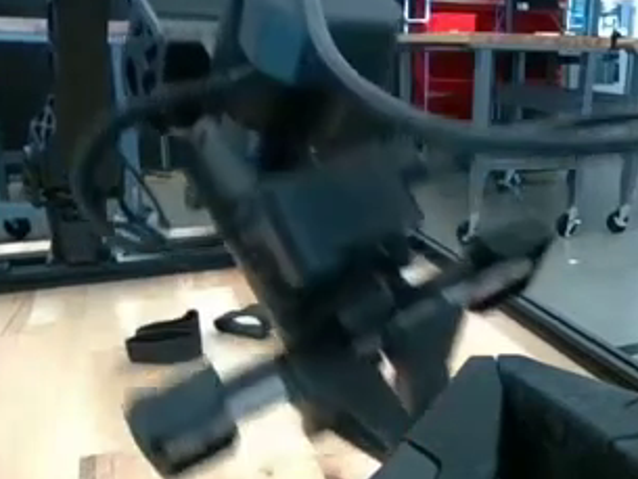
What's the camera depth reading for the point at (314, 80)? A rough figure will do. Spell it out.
two hundred forty millimetres
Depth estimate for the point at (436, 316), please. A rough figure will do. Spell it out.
two hundred seventy millimetres
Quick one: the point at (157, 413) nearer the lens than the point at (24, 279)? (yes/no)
yes
